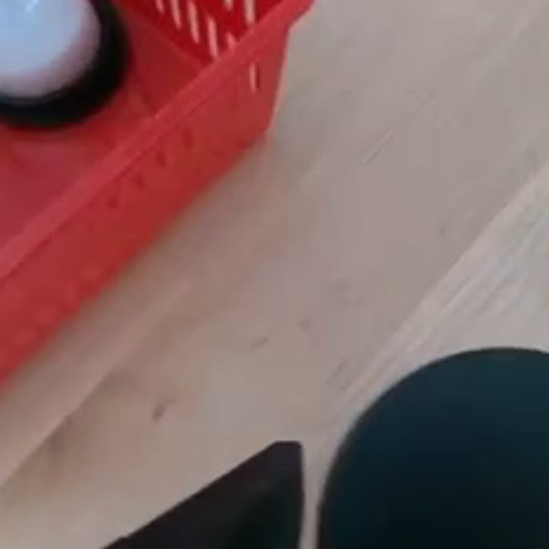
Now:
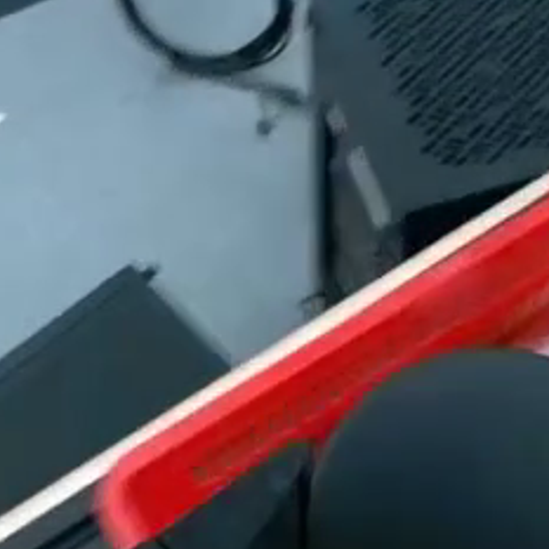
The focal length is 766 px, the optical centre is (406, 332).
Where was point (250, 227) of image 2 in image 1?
hidden
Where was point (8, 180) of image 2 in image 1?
out of view
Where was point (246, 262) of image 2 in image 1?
hidden
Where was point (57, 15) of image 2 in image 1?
out of view
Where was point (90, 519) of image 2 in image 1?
out of view
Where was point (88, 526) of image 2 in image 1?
out of view
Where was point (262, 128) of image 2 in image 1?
out of view
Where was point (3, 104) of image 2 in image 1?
out of view
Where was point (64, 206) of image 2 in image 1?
out of view
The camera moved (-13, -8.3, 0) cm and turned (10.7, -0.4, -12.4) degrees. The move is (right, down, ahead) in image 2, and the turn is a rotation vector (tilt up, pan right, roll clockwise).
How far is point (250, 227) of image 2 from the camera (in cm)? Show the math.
In image 1: hidden, so can't triangulate
Depth by eye ≈ 117.7 cm
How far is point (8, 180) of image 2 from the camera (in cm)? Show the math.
In image 1: out of view, so can't triangulate
Depth by eye ≈ 116.8 cm
